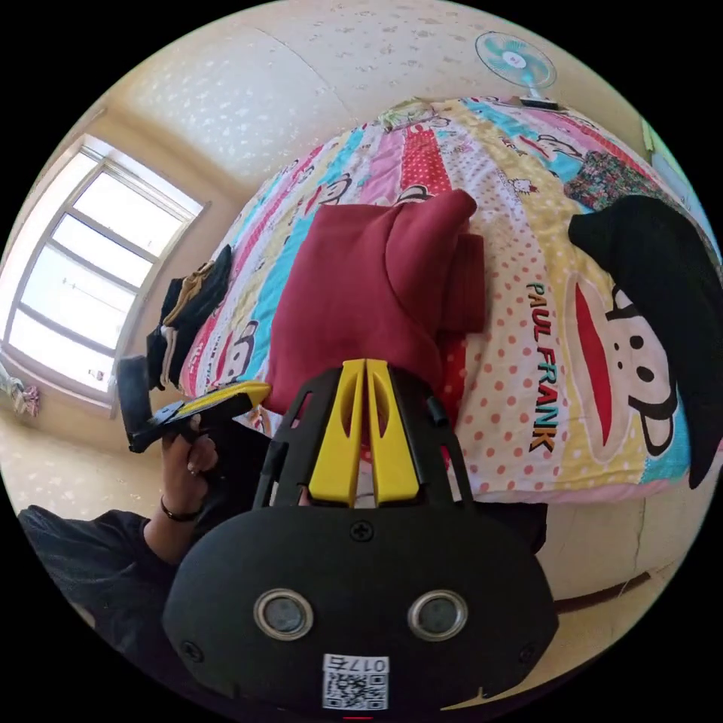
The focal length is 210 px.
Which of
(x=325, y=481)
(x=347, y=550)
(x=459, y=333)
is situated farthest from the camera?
(x=459, y=333)

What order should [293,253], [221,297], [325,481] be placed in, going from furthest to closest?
1. [221,297]
2. [293,253]
3. [325,481]

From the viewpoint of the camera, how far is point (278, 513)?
47 mm

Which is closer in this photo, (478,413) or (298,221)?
(478,413)

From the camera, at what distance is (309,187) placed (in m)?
0.670

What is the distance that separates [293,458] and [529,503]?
253 millimetres

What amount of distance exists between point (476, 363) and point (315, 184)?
91.5cm

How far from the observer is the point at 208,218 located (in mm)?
1381

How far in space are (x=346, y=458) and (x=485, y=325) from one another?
21.2 cm

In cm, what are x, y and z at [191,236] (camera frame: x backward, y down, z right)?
(-131.4, -119.2, -155.4)

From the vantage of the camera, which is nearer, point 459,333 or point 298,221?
point 459,333

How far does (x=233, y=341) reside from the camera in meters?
0.489

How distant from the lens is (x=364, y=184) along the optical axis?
1.554 ft

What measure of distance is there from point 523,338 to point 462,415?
10.5cm

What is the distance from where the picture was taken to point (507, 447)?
0.542 ft

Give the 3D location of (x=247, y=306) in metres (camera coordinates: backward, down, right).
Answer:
(-0.518, -0.168, -0.317)

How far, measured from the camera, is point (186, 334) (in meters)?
0.718

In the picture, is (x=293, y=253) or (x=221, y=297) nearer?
(x=293, y=253)

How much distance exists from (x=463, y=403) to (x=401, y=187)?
0.491 metres

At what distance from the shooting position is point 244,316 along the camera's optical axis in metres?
0.506

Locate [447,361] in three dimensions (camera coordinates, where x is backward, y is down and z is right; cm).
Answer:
(-21.8, -0.7, 9.3)

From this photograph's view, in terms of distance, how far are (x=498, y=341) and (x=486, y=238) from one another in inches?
6.78

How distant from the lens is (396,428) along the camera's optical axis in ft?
0.260
